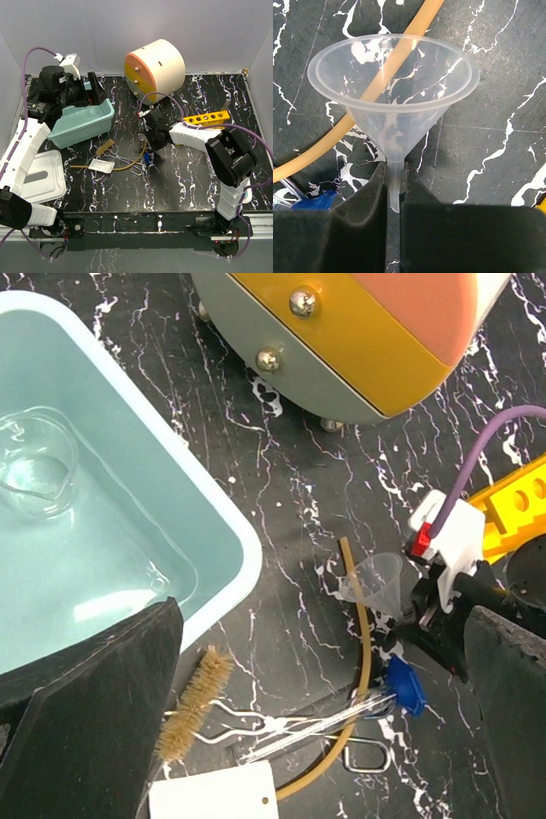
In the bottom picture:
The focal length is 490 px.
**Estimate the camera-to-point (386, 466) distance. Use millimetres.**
519 mm

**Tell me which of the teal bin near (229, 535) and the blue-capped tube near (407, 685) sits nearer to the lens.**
the teal bin

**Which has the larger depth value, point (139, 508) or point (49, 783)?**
point (139, 508)

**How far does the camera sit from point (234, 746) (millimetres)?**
410 mm

